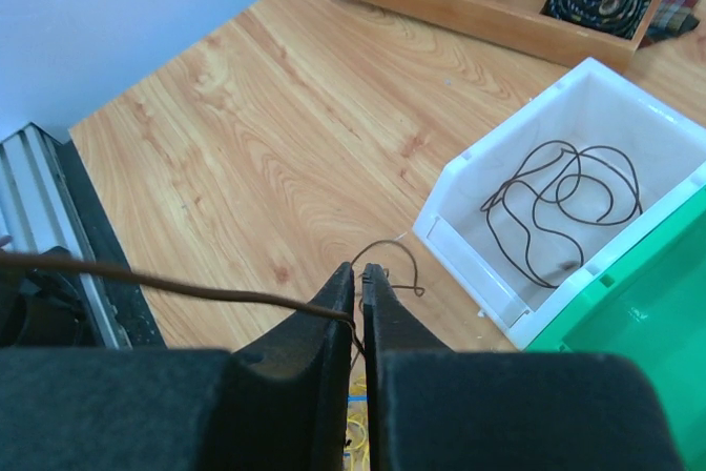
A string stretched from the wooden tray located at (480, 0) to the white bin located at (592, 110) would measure 15.3 cm.
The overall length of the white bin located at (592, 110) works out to 18.7 cm.
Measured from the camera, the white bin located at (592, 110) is 35.1 cm away.
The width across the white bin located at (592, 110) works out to 11.9 cm.
